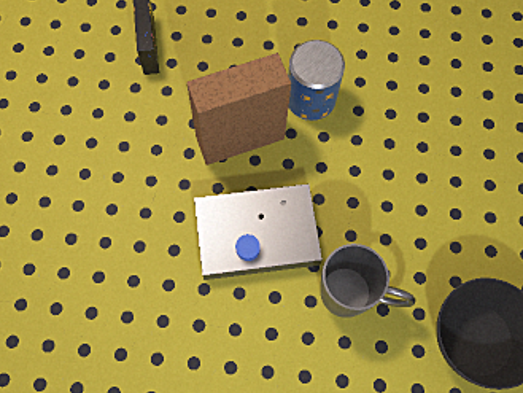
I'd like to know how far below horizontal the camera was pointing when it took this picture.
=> About 72°.
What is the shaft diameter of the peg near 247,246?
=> About 3.2 centimetres.
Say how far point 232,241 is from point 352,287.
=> About 16.8 centimetres.
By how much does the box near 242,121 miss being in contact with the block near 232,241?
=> About 5.5 centimetres.
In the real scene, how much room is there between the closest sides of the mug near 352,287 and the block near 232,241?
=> About 1.3 centimetres.
